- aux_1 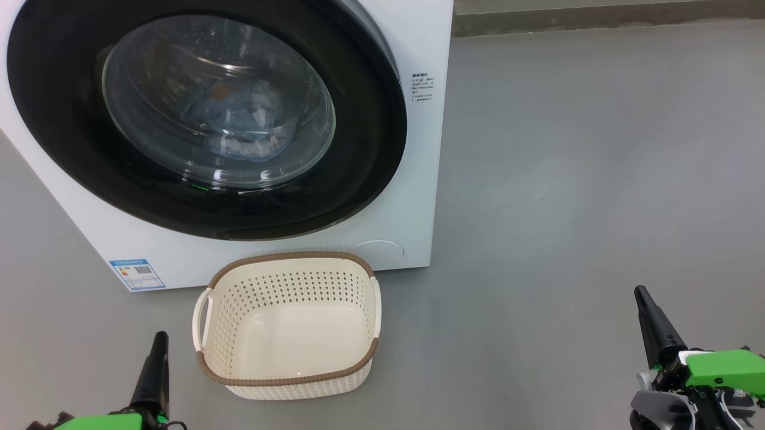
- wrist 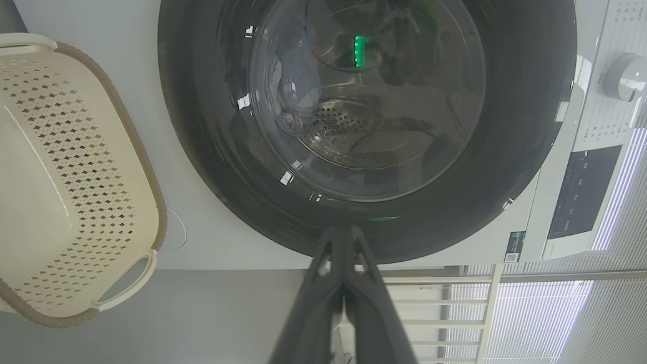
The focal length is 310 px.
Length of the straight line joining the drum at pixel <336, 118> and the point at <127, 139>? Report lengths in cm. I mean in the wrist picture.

30.7 centimetres

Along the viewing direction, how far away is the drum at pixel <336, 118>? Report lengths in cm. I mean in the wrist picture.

43.0 centimetres

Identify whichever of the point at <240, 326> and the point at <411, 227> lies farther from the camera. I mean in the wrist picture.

The point at <240, 326>

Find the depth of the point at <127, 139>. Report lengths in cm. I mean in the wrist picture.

46.6 centimetres

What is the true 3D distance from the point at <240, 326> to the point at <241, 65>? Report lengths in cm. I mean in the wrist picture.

89.7 centimetres

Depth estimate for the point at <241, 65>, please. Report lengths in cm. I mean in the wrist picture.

39.9 centimetres

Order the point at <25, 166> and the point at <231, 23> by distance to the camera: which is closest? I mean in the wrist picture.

The point at <231, 23>

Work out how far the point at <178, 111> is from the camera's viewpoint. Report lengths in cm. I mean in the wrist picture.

40.9 centimetres

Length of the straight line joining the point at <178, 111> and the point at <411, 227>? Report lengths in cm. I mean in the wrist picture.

35.6 centimetres

